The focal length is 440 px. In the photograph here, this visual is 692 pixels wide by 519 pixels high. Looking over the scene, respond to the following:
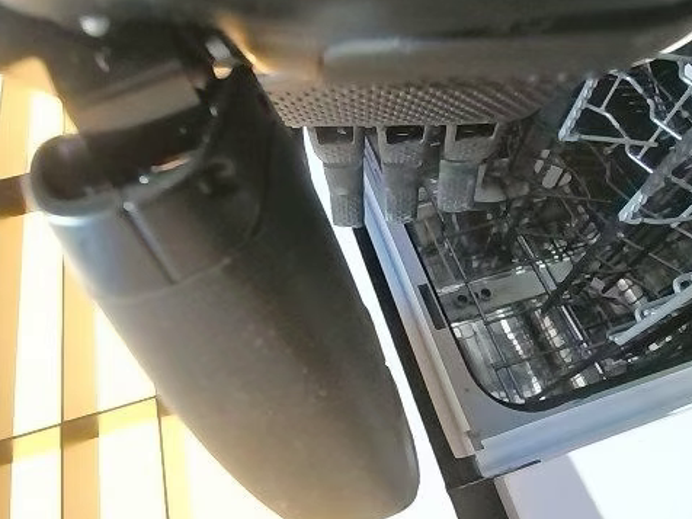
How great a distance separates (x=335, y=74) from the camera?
0.177 feet

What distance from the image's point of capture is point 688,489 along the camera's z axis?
201mm

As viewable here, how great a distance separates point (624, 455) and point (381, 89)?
236 mm

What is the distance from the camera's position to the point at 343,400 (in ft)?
0.20

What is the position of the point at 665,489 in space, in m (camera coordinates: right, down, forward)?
(0.160, 0.115, 0.201)

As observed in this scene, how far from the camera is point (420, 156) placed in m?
0.12

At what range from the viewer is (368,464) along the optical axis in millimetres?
69

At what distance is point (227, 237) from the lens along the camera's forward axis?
4.8cm

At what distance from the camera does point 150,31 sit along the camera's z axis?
46 mm

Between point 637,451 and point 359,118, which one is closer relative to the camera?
point 359,118

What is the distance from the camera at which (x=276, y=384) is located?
0.183 ft

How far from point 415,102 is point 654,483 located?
0.24 m

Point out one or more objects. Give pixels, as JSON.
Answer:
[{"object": "wire rack", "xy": [633, 218]}]

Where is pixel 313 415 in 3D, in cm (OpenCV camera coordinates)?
(-0.5, 2.2, 6.0)

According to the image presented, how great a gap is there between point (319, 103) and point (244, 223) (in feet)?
0.13

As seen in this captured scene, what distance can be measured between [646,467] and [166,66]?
0.879 feet

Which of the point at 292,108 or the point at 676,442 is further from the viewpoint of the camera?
the point at 676,442

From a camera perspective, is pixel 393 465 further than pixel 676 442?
No
